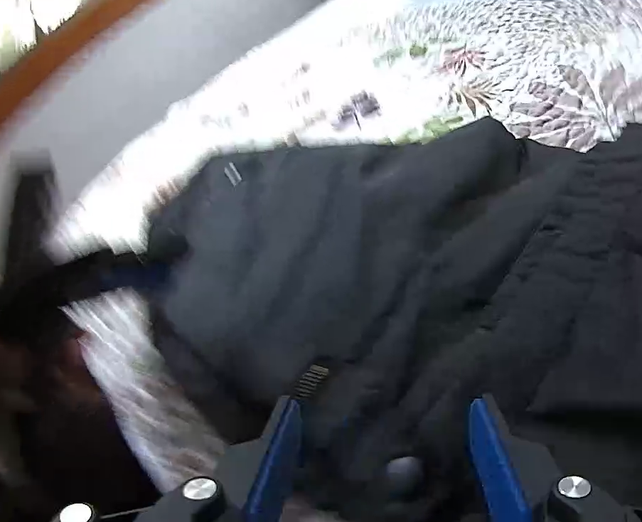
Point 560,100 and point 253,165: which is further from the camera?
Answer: Point 253,165
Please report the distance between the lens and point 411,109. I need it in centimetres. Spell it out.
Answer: Fifty-one centimetres
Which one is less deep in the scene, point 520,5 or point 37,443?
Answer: Point 37,443
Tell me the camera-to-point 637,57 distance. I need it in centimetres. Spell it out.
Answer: Thirty-seven centimetres
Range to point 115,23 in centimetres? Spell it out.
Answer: One hundred twenty-eight centimetres
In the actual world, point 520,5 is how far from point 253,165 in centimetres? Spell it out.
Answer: Fifty-six centimetres
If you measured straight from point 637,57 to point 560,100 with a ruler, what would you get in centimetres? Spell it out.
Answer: Fourteen centimetres
